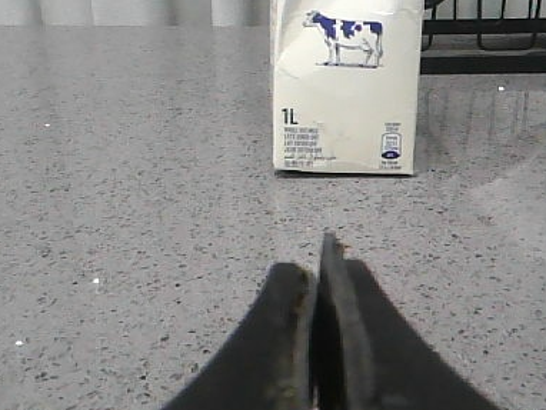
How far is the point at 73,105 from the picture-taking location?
0.491m

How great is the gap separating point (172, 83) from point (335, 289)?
0.443 metres

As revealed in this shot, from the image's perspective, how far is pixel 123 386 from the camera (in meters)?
0.236

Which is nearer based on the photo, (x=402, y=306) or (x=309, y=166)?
(x=402, y=306)

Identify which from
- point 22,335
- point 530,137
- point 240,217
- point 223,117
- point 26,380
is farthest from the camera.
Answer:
point 223,117

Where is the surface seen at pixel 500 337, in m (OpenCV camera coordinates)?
(0.080, 0.047, 0.248)

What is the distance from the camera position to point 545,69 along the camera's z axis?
0.528 m

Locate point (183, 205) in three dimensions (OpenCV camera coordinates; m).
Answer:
(-0.044, 0.000, 0.348)

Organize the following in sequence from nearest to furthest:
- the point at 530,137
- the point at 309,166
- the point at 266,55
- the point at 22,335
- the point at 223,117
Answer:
the point at 22,335, the point at 309,166, the point at 530,137, the point at 223,117, the point at 266,55

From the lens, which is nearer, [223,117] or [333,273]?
[333,273]

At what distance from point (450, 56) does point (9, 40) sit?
15.92 inches

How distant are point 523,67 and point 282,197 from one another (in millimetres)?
279

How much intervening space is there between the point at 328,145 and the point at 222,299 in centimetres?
11.7

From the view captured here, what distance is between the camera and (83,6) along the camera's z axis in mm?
705

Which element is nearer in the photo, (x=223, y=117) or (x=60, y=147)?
(x=60, y=147)

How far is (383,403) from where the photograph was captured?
0.075m

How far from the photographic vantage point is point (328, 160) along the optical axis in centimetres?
36.3

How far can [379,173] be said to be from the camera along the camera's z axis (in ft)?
1.202

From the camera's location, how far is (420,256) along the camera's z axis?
29.8 centimetres

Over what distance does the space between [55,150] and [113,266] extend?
143mm

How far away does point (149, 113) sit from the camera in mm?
471

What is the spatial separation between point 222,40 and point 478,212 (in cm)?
38.1

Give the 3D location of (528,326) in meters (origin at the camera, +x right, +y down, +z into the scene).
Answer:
(0.092, 0.044, 0.253)
